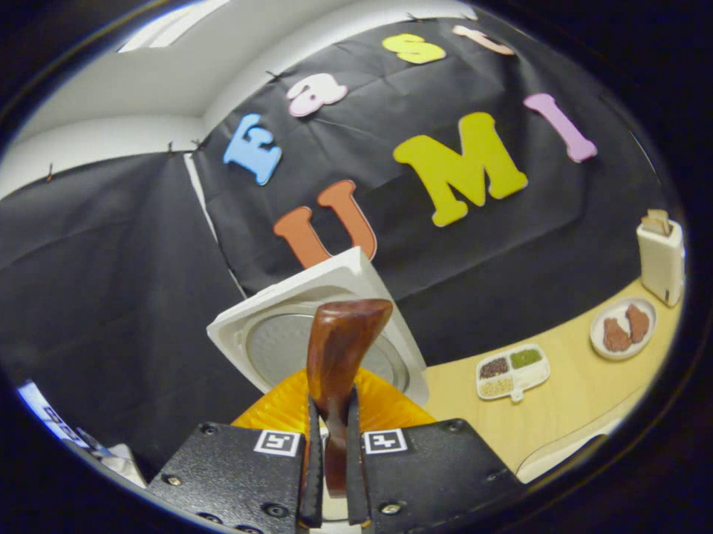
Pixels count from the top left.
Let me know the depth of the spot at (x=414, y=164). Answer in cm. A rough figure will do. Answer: That's 62 centimeters.
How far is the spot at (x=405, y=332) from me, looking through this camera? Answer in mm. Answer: The depth is 181 millimeters.
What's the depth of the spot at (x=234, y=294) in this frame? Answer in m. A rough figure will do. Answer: About 0.83 meters.
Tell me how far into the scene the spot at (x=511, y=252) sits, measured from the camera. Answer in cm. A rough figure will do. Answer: It's roughly 60 centimeters from the lens.
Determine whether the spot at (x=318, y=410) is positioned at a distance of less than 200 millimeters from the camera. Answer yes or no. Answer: Yes
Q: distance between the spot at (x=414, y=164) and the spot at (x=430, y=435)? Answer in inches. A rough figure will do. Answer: It comes to 28 inches.
